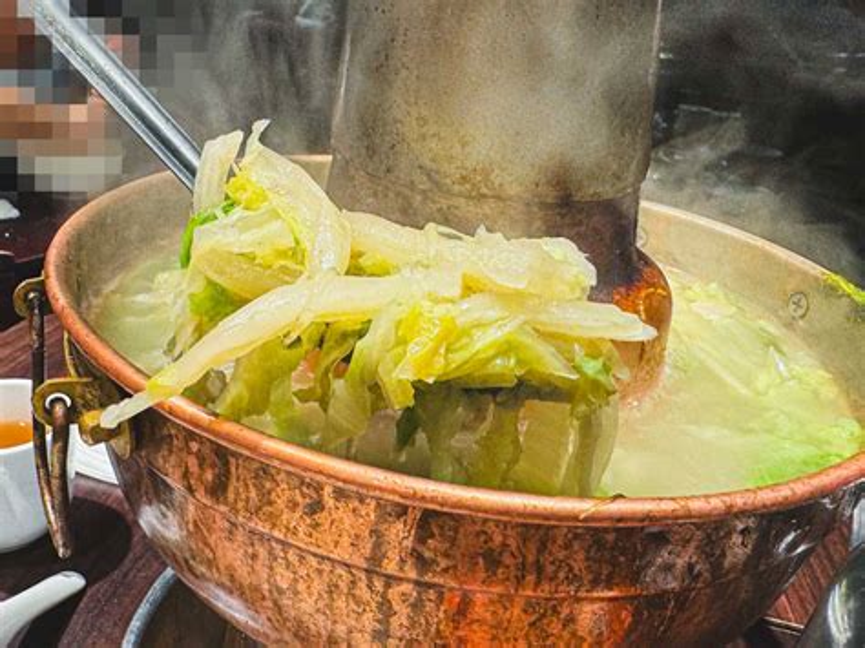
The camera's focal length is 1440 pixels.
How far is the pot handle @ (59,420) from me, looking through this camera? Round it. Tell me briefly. The z-distance from the camera to the pot handle @ (59,420) is 0.47 metres.
